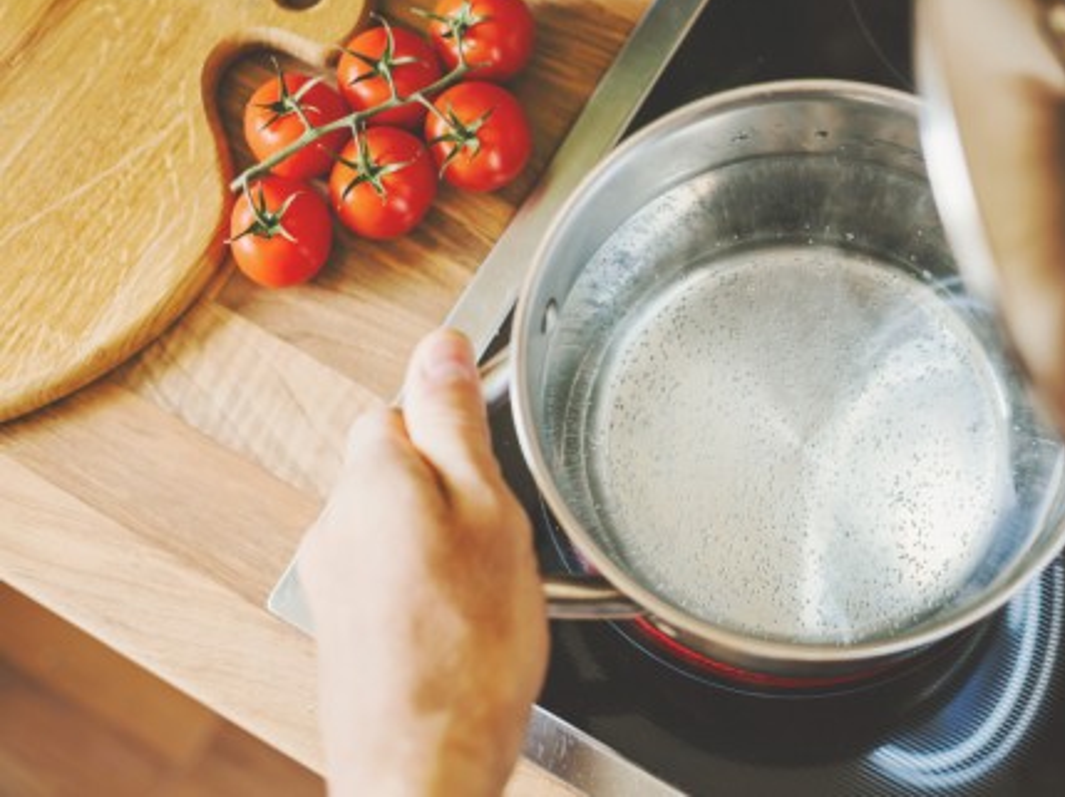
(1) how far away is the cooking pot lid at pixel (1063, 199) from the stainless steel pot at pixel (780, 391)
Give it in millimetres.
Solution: 231mm.
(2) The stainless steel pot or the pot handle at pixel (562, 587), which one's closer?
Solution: The pot handle.
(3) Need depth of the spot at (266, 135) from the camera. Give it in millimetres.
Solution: 739mm.
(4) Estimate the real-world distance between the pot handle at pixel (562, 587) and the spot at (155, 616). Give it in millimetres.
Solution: 184mm.
